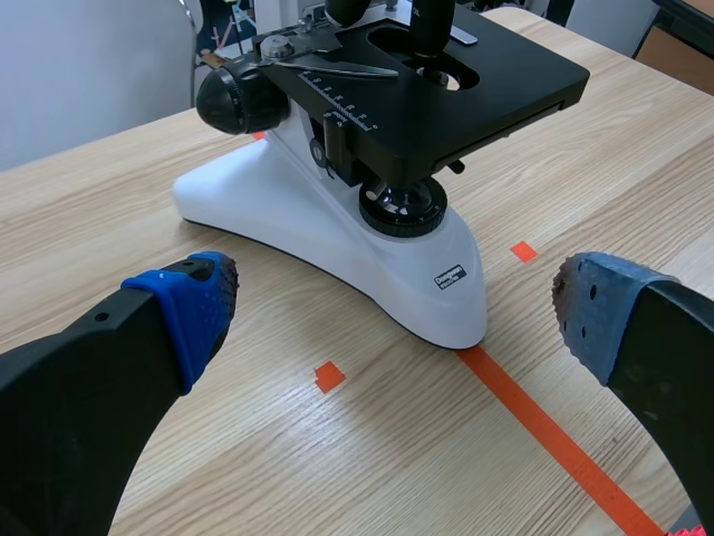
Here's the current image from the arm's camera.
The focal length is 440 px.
Q1. How far from the camera would you say the point at (25, 497) is? Roughly is fine. Write numbers in words.
A1. six centimetres

Q2. I want to know how far the point at (5, 286) is from the camera. Roughly is fine. Write numbers in words.
A2. thirty-seven centimetres

Q3. Has the point at (275, 334) got more than 20 centimetres of space between it and the camera?
A3. yes

